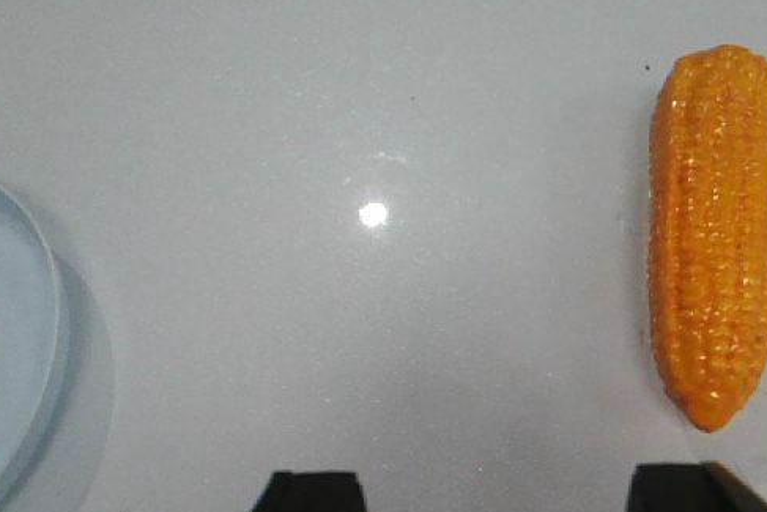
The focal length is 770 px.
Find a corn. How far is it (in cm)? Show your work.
Position in the image: (723, 98)
Edges: (699, 427), (724, 46)
Span in the image = √((724 − 699)² + (427 − 46)²) = 382 px
Physical span ≈ 13.4 cm
Distance from the camera = focal length × physical span / span in the image = 770 × 13.4 / 382 = 27.0 cm
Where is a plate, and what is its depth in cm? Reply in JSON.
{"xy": [22, 306], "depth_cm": 32.5}
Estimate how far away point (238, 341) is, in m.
0.306
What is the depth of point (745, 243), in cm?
25.3
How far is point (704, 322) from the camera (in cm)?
24.7
